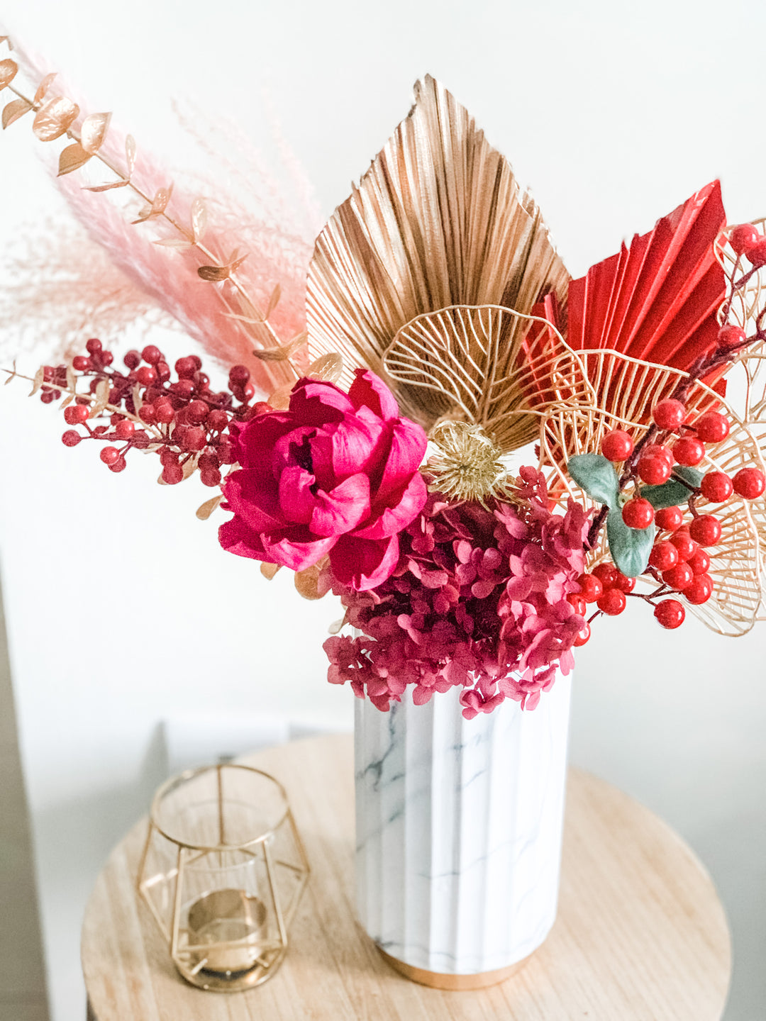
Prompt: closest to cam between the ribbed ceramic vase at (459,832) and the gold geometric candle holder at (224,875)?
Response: ribbed ceramic vase

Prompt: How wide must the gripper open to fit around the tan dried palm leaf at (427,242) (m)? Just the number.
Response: 0.138

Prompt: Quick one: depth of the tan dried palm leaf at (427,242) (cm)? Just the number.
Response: 69.4

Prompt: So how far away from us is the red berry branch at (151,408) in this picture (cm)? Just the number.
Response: 68.5

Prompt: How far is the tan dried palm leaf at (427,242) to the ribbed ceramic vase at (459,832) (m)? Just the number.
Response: 0.326

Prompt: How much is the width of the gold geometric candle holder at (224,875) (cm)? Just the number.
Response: 11.6

